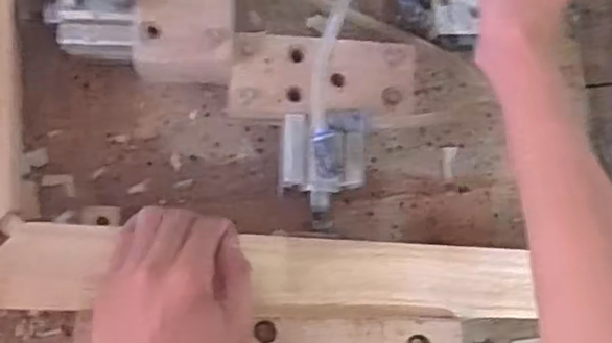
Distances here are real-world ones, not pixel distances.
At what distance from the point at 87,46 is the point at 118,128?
79 mm

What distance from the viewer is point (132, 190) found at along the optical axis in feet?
1.64

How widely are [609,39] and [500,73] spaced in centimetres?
20.0

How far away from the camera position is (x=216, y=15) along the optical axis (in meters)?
0.44

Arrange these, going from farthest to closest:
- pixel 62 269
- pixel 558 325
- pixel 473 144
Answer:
1. pixel 473 144
2. pixel 62 269
3. pixel 558 325

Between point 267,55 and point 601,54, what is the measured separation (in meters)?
0.28

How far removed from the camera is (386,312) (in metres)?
0.47

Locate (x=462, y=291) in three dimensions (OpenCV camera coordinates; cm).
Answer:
(10.7, 8.2, 47.5)

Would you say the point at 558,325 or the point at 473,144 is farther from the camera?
the point at 473,144

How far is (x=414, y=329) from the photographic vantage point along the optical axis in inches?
18.29

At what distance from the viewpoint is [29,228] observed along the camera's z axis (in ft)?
1.42

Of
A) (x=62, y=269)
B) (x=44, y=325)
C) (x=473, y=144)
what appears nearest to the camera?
(x=62, y=269)

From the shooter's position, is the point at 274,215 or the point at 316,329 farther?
the point at 274,215

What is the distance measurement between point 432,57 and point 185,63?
0.650ft

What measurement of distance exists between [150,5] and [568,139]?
0.27m

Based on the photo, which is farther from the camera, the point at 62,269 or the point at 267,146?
the point at 267,146

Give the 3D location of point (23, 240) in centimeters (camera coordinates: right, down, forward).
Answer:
(-17.5, 4.3, 43.1)

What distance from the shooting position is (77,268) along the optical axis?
43.2cm

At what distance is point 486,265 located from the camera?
47.9cm

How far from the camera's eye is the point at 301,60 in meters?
0.47

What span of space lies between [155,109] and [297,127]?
117mm

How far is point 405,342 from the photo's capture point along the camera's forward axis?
1.512ft

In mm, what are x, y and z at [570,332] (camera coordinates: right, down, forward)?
(134, 82, 350)
